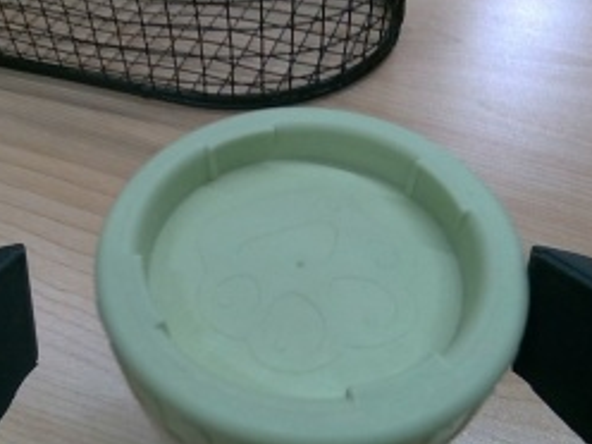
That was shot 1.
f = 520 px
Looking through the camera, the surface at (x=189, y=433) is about 0.08 metres away.
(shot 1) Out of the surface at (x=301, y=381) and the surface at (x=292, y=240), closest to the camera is the surface at (x=301, y=381).
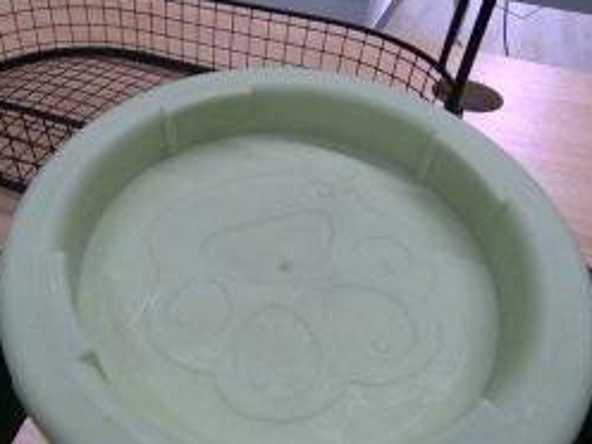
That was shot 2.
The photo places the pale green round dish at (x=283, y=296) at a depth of 0.07 metres.
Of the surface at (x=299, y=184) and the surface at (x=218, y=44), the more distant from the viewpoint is the surface at (x=218, y=44).
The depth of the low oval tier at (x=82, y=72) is 0.36 metres.
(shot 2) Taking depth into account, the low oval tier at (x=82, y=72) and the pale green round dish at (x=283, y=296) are 0.35 metres apart.
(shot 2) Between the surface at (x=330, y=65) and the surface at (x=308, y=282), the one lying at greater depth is the surface at (x=330, y=65).
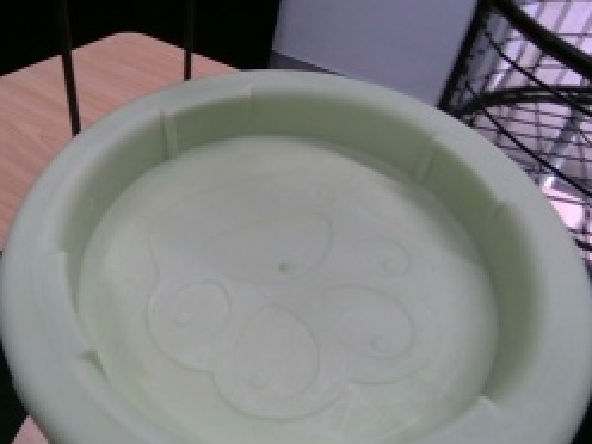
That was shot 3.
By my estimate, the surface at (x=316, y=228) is 0.08 metres from the camera.
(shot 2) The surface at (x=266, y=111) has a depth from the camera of 0.09 metres.
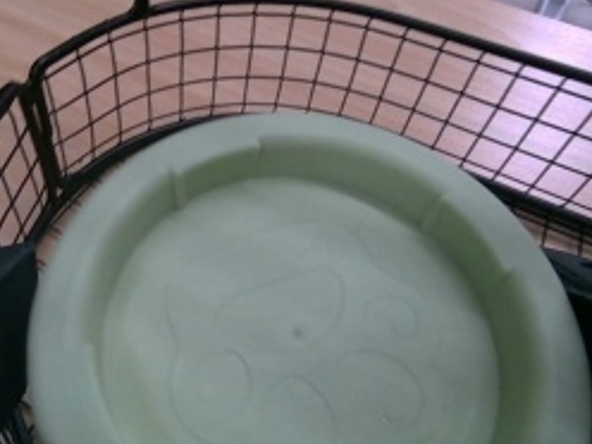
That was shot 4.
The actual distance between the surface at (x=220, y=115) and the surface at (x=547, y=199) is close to 0.13 metres.
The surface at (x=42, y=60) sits 0.14 metres from the camera.
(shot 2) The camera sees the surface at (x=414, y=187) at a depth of 0.09 metres.
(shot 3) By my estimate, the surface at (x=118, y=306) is 0.07 metres from the camera.
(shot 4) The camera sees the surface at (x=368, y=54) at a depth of 0.26 metres.
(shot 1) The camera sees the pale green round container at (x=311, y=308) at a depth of 0.10 metres.
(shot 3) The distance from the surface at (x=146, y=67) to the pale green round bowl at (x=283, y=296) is 0.47 metres.
